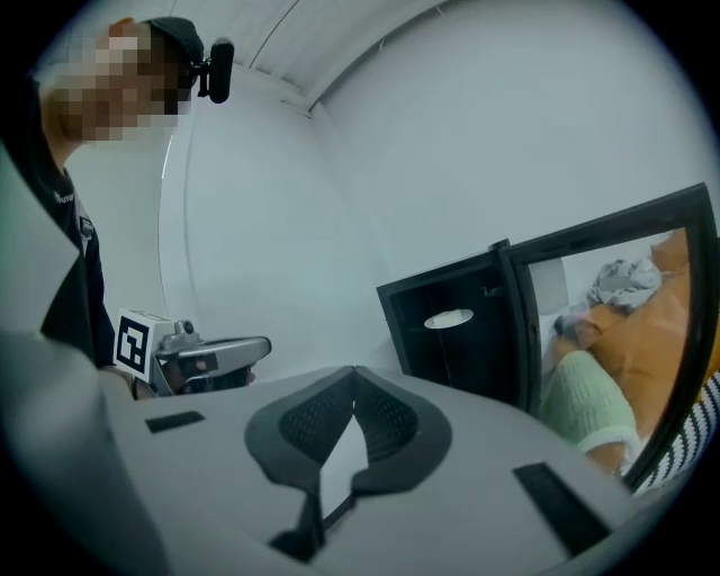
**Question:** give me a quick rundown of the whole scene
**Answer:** Fisheye view over a grey gripper body with a dark perforated piece in the middle, in a plain white-walled room. On the left, a person in a dark cap and dark top, face pixelated, is by a handheld device with a black and white marker on it. On the right, a black-framed opening or mirror shows orange material, a crumpled grey cloth and something pale green.

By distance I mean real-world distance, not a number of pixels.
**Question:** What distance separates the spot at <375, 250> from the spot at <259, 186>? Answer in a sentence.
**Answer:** They're about 785 millimetres apart.

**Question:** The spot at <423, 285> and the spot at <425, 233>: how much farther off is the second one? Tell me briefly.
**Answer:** 450 millimetres more distance.

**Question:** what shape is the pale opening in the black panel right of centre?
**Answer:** Oval

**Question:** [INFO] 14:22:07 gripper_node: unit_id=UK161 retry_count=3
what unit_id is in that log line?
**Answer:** The unit_id is UK161.

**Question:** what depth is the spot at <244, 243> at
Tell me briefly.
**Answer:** Approximately 631 millimetres.

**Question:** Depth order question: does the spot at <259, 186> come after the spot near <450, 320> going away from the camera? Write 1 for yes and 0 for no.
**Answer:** 1

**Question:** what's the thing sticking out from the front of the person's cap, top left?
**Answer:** A small black head-mounted device, probably a camera

